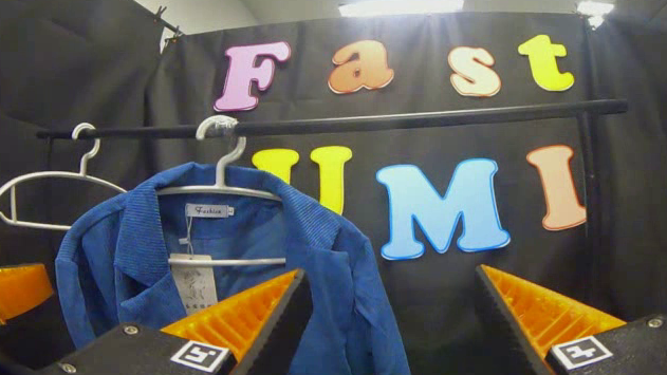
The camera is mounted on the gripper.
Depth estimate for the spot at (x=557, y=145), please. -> Roughly 896 millimeters.
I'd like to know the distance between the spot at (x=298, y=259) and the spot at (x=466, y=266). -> I get 644 millimeters.
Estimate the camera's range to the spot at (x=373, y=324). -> Depth: 419 millimeters.
